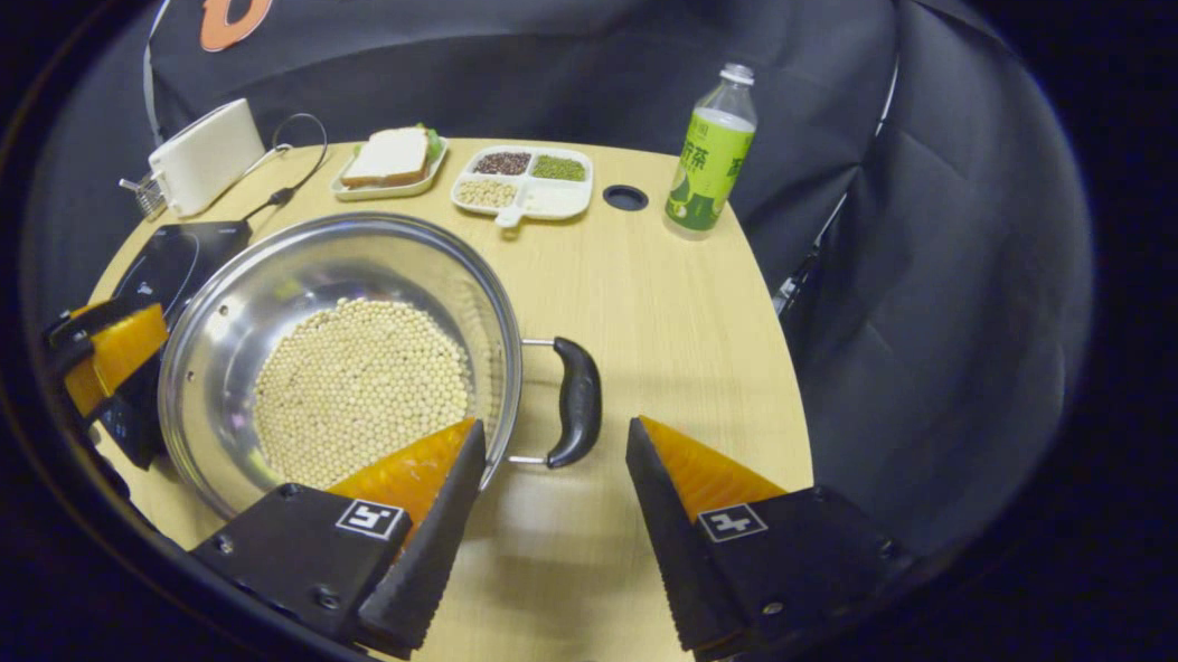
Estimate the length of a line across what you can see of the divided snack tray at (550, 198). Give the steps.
True size ~ 16.4 cm
Edge pixels: (452, 186), (592, 186)
Size in pixels = 592 - 452 = 140 px
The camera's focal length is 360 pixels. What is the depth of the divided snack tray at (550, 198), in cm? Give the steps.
Depth = focal length * true size / size in pixels = 360 * 16.4 / 140 = 42.2 cm
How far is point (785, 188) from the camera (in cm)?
62.6
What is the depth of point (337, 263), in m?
0.269
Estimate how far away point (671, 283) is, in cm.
31.8
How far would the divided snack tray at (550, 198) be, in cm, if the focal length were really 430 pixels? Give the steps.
Depth = focal length * true size / size in pixels = 430 * 16.4 / 140 = 50.4 cm
